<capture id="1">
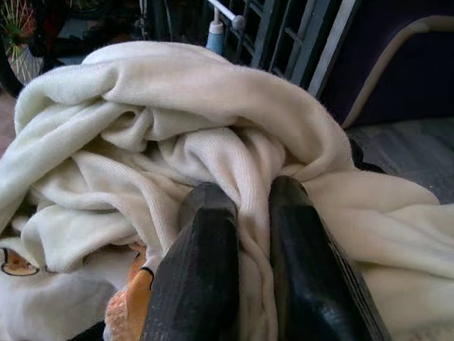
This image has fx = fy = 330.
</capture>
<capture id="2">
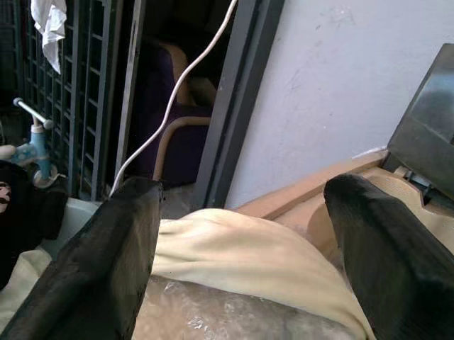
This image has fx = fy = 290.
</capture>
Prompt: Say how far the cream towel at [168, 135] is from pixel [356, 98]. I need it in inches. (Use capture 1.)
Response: 46

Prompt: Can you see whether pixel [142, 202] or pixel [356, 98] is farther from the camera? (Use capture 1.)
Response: pixel [356, 98]

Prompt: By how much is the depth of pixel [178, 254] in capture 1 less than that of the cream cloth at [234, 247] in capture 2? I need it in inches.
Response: 3

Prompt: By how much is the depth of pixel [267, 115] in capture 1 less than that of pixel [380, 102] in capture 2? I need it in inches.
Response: 16

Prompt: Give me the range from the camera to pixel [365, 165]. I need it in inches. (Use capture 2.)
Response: 13

